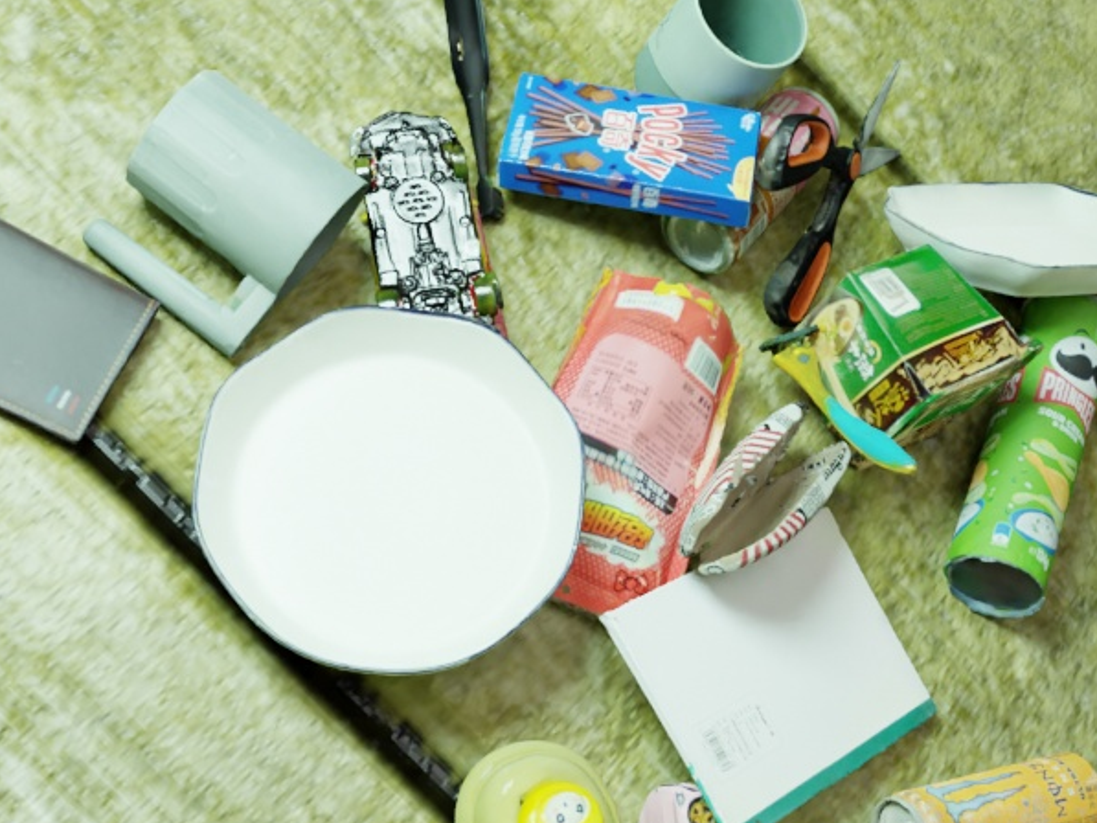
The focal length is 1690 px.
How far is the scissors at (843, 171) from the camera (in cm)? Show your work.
Edge pixels: (900, 65), (763, 304)
True size across the view ≈ 18.5 cm
Size in the image = √((900 - 763)² + (304 - 65)²) = 275 px
Distance from the camera = focal length × true size / size in the image = 1690 × 18.5 / 275 = 113.7 cm
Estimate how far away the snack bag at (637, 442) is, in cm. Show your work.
Edge pixels: (666, 280), (596, 615)
True size across the view ≈ 20.4 cm
Size in the image = √((666 - 596)² + (615 - 280)²) = 342 px
Distance from the camera = focal length × true size / size in the image = 1690 × 20.4 / 342 = 100.8 cm
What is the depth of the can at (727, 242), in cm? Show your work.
Edge pixels: (825, 98), (682, 262)
True size across the view ≈ 14.5 cm
Size in the image = √((825 - 682)² + (262 - 98)²) = 218 px
Distance from the camera = focal length × true size / size in the image = 1690 × 14.5 / 218 = 112.4 cm
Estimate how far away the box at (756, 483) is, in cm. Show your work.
Edge pixels: (803, 409), (678, 547)
True size across the view ≈ 11.2 cm
Size in the image = √((803 - 678)² + (547 - 409)²) = 186 px
Distance from the camera = focal length × true size / size in the image = 1690 × 11.2 / 186 = 101.8 cm
